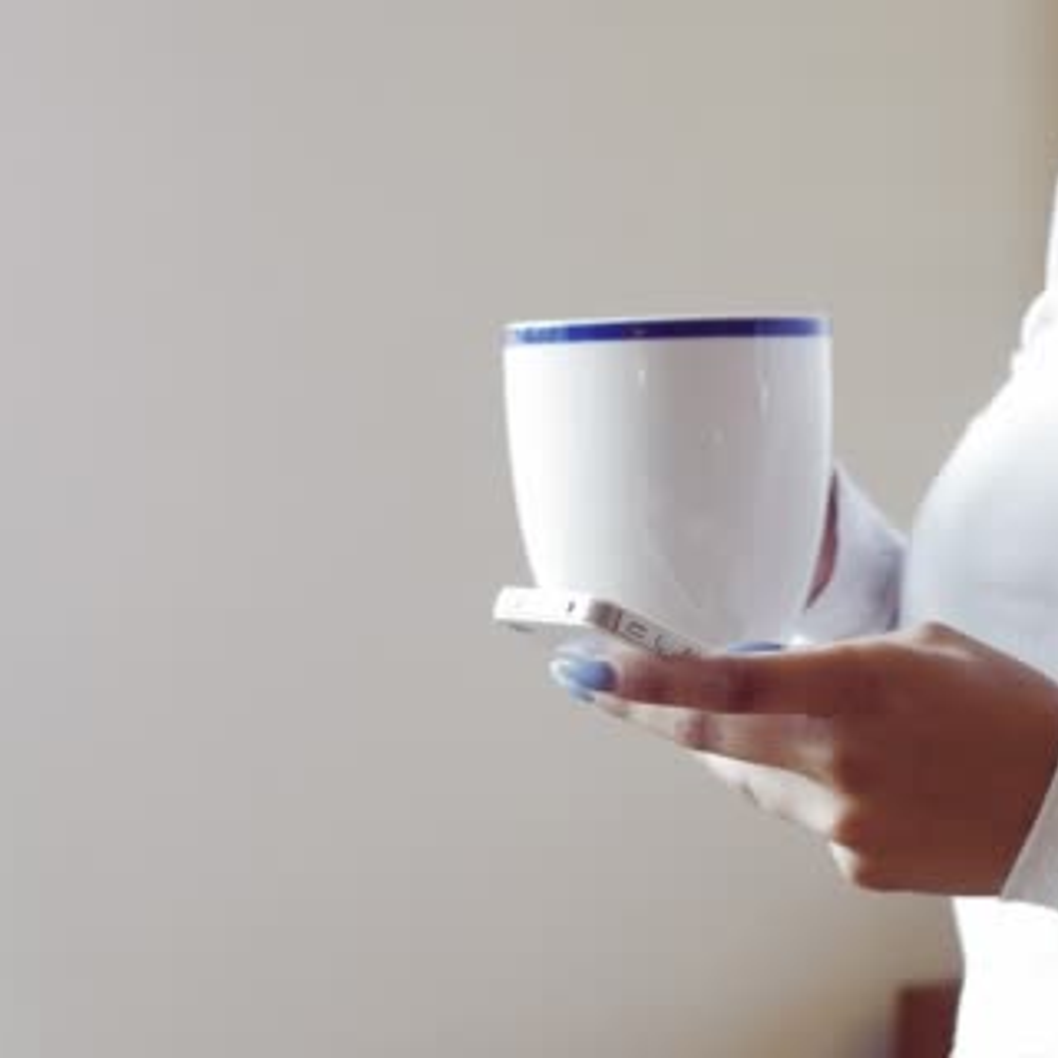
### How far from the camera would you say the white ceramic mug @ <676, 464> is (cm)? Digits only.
105.8

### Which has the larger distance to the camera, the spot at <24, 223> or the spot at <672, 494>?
spot at <24, 223>

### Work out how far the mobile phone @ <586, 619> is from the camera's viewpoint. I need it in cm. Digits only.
102.5

